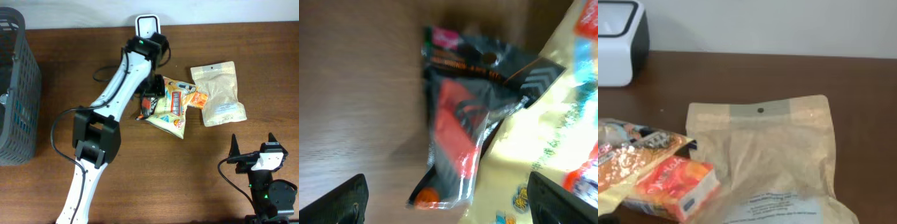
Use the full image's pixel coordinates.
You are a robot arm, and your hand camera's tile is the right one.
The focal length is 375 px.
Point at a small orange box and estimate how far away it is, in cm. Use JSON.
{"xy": [671, 187], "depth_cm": 29.7}
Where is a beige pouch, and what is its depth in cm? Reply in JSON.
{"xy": [765, 192], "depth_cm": 29.2}
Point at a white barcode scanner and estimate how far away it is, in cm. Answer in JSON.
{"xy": [606, 40], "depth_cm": 49.0}
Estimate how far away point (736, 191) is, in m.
0.312
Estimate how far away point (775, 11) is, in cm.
60.5
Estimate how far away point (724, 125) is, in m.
0.395
